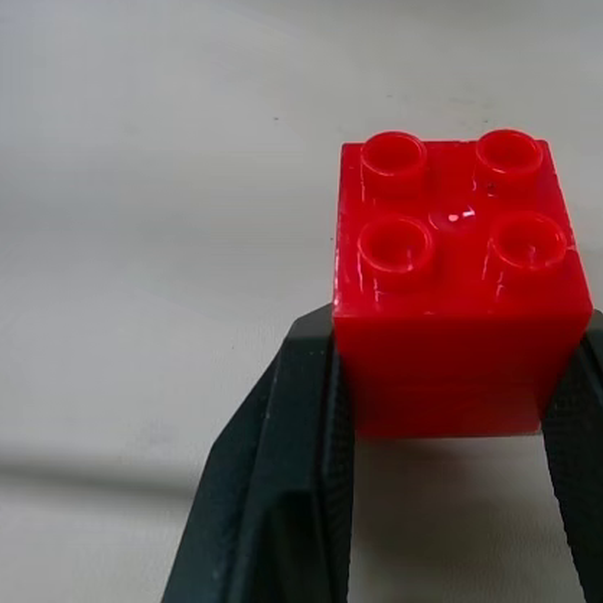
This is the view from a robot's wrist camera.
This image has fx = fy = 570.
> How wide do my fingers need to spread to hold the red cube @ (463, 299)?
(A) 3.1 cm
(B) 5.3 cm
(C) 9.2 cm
(A) 3.1 cm
